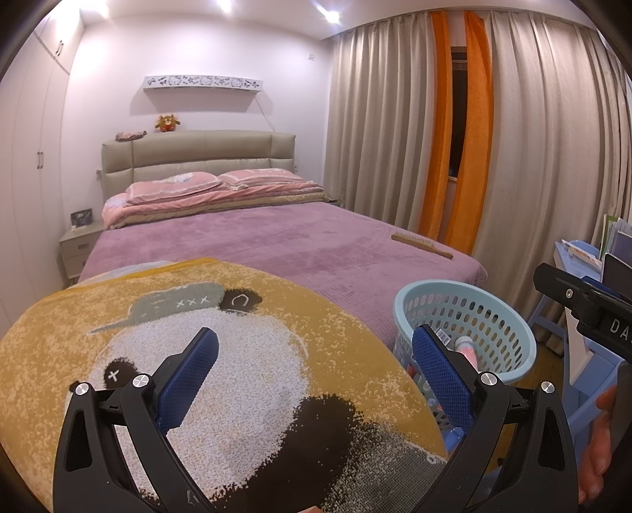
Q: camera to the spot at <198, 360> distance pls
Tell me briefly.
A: Estimated at 8.1 cm.
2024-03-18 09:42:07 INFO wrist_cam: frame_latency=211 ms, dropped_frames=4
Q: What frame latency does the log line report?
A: The log line reports a frame latency of 211 ms.
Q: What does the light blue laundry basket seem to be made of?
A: It seems to be made of plastic.
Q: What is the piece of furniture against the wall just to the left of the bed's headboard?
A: It is a small nightstand with drawers.
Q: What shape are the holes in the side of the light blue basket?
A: The holes are oval.
